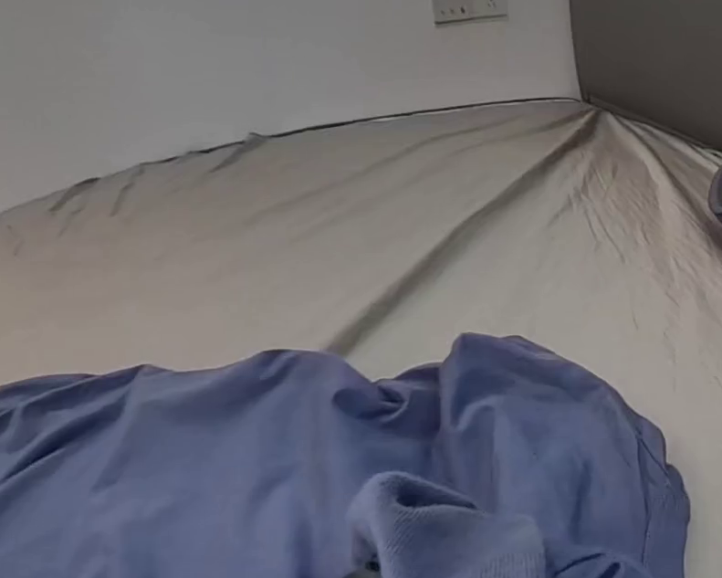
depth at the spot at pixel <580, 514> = 185mm
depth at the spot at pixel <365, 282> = 460mm
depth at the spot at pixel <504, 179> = 633mm
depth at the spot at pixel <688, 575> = 164mm
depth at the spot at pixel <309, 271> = 504mm
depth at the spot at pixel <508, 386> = 258mm
